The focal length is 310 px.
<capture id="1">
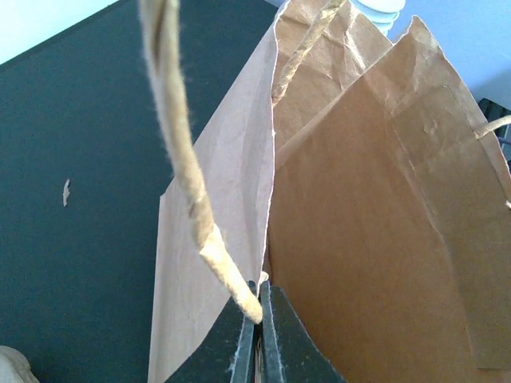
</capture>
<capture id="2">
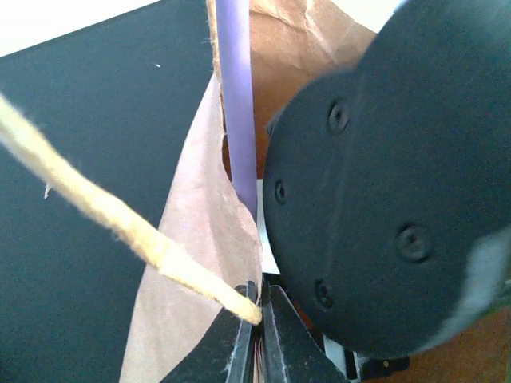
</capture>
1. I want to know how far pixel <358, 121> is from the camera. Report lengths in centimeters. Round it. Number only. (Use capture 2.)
6
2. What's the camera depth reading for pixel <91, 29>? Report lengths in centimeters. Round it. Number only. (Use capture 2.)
57
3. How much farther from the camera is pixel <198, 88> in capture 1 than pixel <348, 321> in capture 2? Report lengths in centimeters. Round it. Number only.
47
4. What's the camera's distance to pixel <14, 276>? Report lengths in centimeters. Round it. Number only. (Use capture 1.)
36
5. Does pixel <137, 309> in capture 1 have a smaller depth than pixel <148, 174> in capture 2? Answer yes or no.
yes
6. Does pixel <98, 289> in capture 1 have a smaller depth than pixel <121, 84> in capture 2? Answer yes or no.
yes
